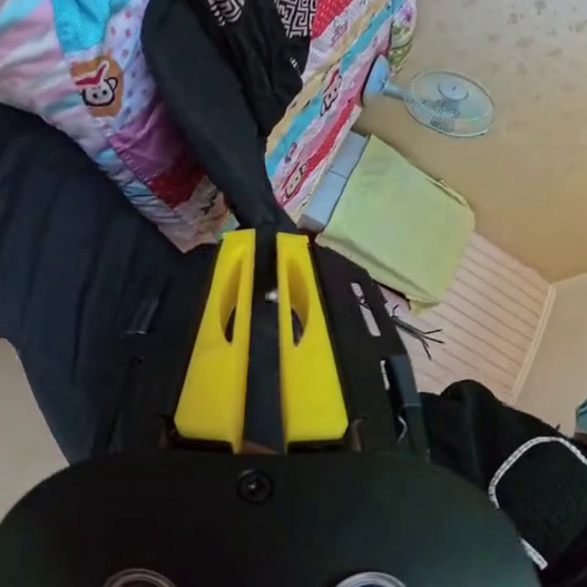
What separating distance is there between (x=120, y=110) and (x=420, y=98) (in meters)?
1.525

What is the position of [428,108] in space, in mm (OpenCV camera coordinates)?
(682, -873, 1287)

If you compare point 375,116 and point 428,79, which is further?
point 375,116

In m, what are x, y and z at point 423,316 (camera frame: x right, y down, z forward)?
(1.169, 0.232, 2.721)

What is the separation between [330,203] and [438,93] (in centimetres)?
117.0

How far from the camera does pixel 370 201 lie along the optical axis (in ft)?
7.620

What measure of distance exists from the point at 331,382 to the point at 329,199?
2325mm

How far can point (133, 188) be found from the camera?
398 millimetres

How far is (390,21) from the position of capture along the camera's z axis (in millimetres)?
1053

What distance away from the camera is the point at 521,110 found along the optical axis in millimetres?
1391

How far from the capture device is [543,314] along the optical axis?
108.81 inches

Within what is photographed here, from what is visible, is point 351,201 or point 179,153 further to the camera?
point 351,201

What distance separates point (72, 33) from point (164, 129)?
185 mm

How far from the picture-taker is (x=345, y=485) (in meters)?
0.053

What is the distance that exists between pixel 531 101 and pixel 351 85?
1.196m

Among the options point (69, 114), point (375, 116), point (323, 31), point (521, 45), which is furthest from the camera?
point (375, 116)

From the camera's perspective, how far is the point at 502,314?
2774 millimetres

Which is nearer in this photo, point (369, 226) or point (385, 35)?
point (385, 35)

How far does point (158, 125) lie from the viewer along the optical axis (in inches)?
12.83

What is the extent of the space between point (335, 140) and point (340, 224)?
3.377 ft

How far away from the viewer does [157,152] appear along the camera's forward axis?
0.357 m

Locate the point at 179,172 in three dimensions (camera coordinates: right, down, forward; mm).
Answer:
(-173, -182, 433)

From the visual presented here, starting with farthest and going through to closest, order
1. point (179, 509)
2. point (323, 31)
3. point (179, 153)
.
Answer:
point (323, 31)
point (179, 153)
point (179, 509)
